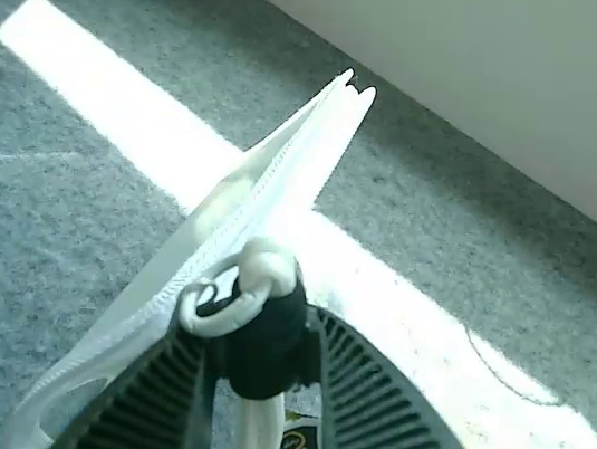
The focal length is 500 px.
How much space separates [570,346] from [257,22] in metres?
0.390

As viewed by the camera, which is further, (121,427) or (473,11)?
(473,11)

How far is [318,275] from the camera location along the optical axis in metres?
0.314

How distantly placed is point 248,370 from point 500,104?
1.342ft

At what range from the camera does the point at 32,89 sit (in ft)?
1.127

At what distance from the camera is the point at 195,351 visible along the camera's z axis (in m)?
0.108

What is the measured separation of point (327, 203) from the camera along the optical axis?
359 millimetres

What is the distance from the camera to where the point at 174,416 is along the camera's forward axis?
0.090 m

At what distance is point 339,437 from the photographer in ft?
0.280

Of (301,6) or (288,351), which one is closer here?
(288,351)

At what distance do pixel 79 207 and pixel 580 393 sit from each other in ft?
1.066

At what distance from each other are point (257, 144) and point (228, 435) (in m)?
0.212

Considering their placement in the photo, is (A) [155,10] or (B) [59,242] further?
(A) [155,10]

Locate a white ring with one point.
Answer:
(219, 305)

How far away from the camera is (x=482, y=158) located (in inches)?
18.03

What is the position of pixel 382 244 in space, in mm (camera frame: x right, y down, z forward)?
(58, 14, 349)

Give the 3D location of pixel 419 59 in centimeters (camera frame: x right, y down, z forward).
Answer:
(11.3, -15.5, 47.3)

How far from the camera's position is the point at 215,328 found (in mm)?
111
